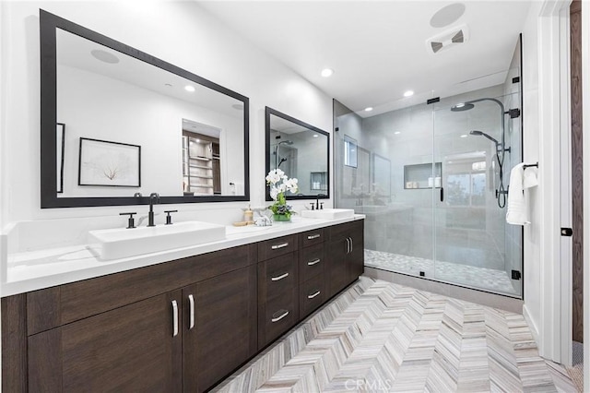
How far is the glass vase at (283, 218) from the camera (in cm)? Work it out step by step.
Edges: (272, 217), (291, 217)
Physical size ~ 17.3 cm
Size in pixels = 291 - 272 = 19 px
Focal length ~ 240 px
Depth = focal length * physical size / size in pixels = 240 * 17.3 / 19 = 218.5 cm
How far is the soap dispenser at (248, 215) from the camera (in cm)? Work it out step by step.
Edges: (249, 204), (249, 225)
Physical size ~ 17.8 cm
Size in pixels = 225 - 204 = 21 px
Depth = focal length * physical size / size in pixels = 240 * 17.8 / 21 = 203.4 cm
